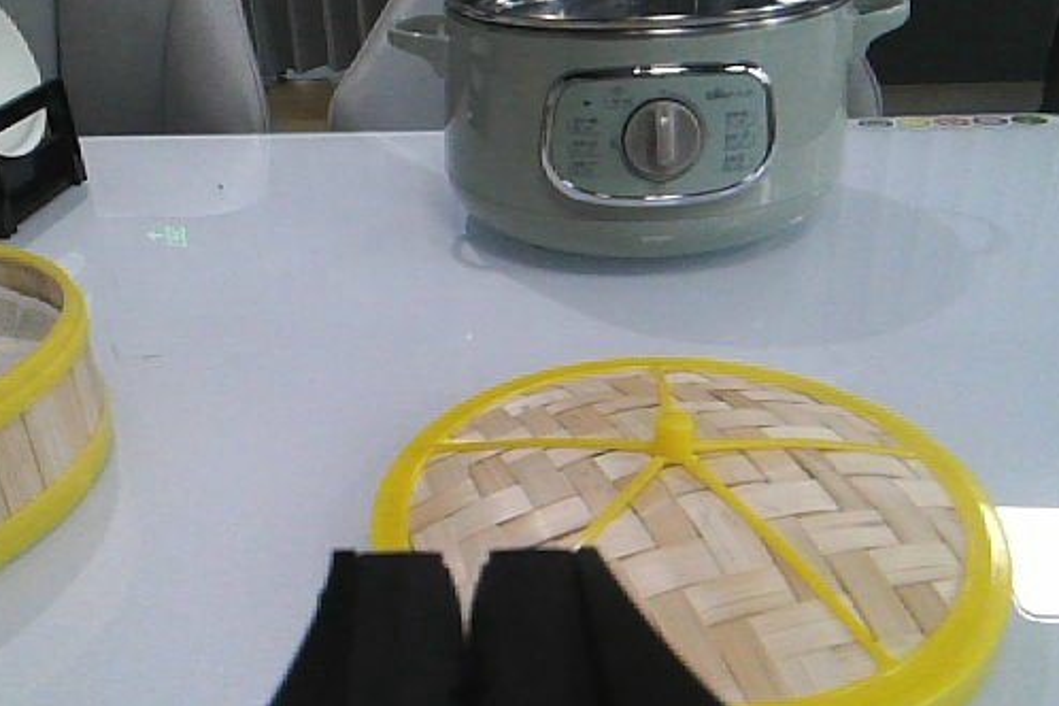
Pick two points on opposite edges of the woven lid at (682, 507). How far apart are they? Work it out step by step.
True size ≈ 21.3 cm
Edge pixels: (470, 402), (988, 660)
Size in the image = √((988 − 470)² + (660 − 402)²) = 579 px
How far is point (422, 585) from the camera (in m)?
0.105
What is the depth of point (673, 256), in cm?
61.3
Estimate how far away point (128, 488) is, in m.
0.441
